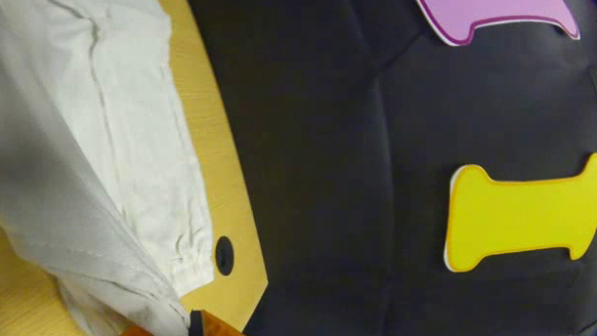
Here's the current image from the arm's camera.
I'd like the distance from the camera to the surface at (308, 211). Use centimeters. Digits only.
47.7
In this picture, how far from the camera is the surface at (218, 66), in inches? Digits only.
17.3
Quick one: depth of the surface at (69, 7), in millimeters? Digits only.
166
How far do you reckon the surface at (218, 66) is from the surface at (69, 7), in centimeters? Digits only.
27.8
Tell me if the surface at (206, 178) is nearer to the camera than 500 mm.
yep
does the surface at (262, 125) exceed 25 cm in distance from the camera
yep
